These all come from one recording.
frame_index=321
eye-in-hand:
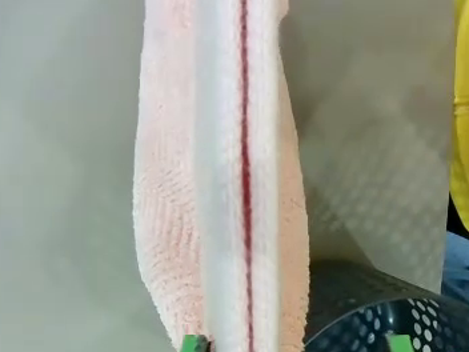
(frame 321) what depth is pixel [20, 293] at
around 0.497 meters

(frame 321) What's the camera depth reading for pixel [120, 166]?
around 0.495 meters

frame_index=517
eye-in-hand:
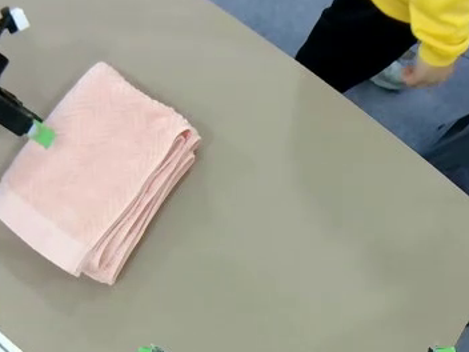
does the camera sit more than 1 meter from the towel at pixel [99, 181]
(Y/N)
N

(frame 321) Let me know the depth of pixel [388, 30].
around 0.513 meters

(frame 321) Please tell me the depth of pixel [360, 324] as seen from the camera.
around 0.550 meters

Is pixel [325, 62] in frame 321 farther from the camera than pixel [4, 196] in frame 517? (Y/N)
N

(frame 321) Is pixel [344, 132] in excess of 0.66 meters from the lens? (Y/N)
N

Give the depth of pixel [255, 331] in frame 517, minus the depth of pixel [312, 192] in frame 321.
0.118 meters

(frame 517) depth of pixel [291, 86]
around 0.746 meters

